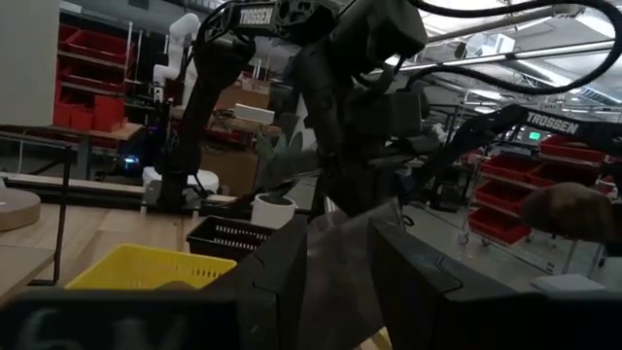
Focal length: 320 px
Of the spot at pixel (232, 82) and the spot at pixel (252, 94), which sits deeper in the scene?
A. the spot at pixel (252, 94)
B. the spot at pixel (232, 82)
-> A.
Could you estimate how far the spot at pixel (245, 252) is from the camera?
A. 51 centimetres
B. 24 centimetres
-> A.
How far is the spot at pixel (232, 82) away from the spot at pixel (165, 73)?
A. 398 centimetres
B. 820 centimetres
C. 193 centimetres
D. 1690 centimetres
-> C.
